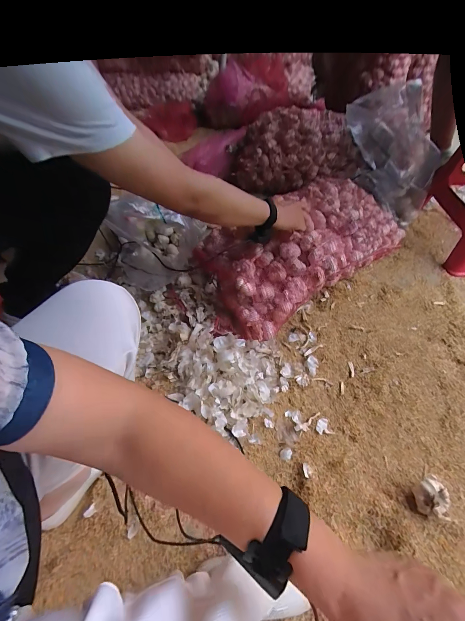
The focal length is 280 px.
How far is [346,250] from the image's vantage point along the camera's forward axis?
866 mm

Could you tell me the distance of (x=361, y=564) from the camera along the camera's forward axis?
0.213 m

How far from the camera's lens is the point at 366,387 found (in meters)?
0.736

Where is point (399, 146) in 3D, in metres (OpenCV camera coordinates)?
(0.645, -0.630, 1.093)

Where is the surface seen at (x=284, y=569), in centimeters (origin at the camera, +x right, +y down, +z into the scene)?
(4.0, 20.0, 22.0)

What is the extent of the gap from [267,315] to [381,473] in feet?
1.452

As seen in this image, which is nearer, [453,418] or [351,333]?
[453,418]

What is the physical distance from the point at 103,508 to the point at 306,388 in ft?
1.694

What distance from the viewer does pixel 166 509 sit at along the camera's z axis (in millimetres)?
578

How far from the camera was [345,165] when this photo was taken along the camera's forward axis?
114.2cm

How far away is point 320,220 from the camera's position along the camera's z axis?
898mm

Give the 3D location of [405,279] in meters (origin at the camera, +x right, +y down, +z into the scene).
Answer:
(0.599, -0.108, 0.984)

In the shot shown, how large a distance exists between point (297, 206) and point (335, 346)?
40.5 cm

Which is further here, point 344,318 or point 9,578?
point 344,318

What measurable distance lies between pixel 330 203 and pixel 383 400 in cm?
60.3

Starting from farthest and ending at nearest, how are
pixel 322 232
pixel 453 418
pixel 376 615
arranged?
pixel 322 232 → pixel 453 418 → pixel 376 615

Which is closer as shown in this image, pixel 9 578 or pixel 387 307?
pixel 9 578

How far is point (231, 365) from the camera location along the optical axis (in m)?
0.723

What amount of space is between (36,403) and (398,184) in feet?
4.126

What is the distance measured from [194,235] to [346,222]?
19.84 inches

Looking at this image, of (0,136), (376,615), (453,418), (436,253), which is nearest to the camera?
(376,615)

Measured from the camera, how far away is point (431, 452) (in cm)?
64.2

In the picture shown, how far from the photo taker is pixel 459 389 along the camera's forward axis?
713 millimetres
